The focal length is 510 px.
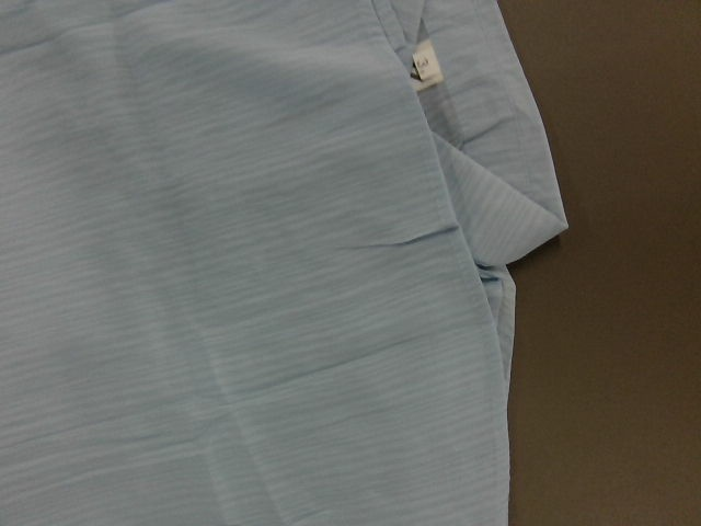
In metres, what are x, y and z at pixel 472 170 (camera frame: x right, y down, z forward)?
(0.066, -0.049, 0.276)

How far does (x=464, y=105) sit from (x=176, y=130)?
0.534 ft

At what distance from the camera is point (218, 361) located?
0.946ft

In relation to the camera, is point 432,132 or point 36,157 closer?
point 432,132

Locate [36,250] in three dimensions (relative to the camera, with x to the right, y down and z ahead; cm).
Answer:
(-19.0, -0.7, 30.5)

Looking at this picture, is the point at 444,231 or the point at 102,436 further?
the point at 102,436

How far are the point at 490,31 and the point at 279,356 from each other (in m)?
0.214

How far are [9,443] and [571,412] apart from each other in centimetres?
32.1

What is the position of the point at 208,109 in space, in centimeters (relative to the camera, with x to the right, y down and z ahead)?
(-8.1, -8.7, 28.8)

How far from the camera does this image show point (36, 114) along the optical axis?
304 millimetres

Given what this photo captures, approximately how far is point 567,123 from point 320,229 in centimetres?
14.6

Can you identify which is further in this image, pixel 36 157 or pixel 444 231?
pixel 36 157

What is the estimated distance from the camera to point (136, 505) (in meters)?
0.293

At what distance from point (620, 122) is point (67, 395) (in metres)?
0.348

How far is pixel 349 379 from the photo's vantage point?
11.07 inches

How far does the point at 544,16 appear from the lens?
275 millimetres

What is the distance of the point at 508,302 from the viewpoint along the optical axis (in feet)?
0.904

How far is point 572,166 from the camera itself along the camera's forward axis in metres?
0.274

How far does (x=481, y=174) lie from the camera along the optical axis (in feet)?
0.901

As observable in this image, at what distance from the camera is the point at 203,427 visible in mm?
290

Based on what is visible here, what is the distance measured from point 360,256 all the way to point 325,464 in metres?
0.118
